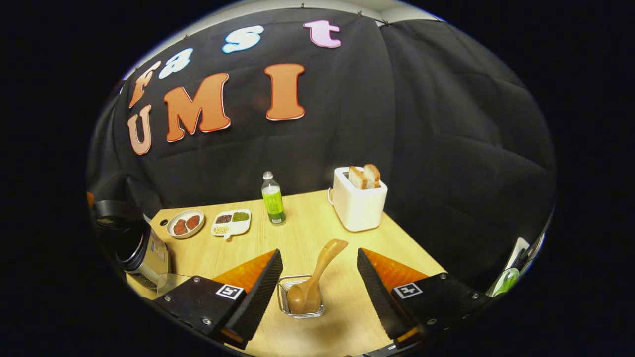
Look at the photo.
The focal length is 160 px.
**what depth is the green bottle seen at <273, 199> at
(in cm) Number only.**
48.6

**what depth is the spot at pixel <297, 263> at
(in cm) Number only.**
36.7

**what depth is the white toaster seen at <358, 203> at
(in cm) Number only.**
42.0

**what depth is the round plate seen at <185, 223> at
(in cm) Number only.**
48.3

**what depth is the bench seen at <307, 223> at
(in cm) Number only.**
53.5

